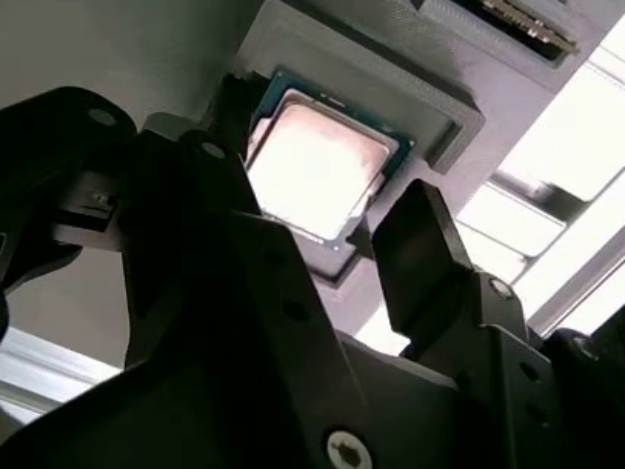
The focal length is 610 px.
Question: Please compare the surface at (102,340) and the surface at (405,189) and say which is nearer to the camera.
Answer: surface at (405,189)

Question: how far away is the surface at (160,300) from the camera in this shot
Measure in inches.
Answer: 3.9

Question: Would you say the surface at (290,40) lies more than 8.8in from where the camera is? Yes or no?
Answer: No

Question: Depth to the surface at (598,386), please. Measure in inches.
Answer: 4.2

